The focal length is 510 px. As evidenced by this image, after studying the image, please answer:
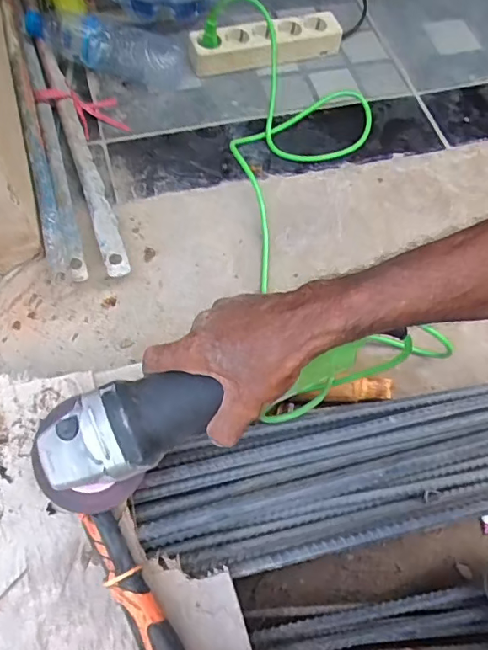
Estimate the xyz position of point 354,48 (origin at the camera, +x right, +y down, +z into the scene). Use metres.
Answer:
(0.183, -0.460, 0.866)

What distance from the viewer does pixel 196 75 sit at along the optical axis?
78.1cm

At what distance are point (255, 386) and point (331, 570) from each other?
34.6cm

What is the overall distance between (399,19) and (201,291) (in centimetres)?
65.1

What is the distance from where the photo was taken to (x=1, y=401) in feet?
1.662

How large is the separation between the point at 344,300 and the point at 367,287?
17mm

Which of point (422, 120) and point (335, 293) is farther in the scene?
point (422, 120)

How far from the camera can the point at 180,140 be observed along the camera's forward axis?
75.1cm

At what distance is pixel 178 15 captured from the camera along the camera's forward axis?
2.682 ft

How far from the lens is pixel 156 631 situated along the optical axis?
1.341ft

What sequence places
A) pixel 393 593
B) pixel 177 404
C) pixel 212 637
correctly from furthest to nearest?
pixel 393 593 → pixel 212 637 → pixel 177 404

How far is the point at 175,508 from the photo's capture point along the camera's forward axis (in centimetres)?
52.4

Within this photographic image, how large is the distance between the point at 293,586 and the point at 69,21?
0.815m

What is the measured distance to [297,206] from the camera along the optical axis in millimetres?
725

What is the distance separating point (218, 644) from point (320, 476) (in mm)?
190

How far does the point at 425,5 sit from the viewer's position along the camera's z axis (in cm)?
97.1

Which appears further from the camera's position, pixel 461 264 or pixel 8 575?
pixel 8 575

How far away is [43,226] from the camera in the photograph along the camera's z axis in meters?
0.616

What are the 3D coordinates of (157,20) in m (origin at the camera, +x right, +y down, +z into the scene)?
(-0.139, -0.487, 0.829)

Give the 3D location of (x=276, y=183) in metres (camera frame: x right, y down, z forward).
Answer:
(0.045, -0.199, 0.727)

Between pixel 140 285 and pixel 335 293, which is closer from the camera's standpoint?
pixel 335 293

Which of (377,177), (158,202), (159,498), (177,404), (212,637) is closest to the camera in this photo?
(177,404)

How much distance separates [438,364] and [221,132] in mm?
451
